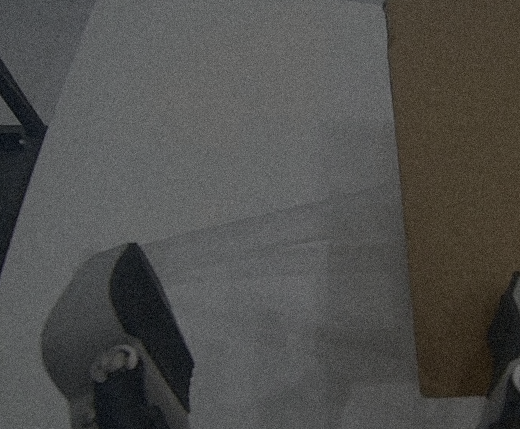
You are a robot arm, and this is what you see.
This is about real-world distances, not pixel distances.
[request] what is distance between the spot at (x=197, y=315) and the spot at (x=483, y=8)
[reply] 24.3 centimeters
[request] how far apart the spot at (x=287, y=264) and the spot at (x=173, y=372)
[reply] 16.9 centimeters
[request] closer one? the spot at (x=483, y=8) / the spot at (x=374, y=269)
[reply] The spot at (x=483, y=8)
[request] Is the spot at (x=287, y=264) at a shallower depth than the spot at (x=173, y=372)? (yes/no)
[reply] No
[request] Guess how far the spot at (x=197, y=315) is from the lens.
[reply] 24.4 centimeters
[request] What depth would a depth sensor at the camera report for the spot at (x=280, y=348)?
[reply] 23.2 centimeters
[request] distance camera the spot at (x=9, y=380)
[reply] 22.1 centimeters
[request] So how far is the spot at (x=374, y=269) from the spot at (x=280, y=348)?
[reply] 8.9 centimeters
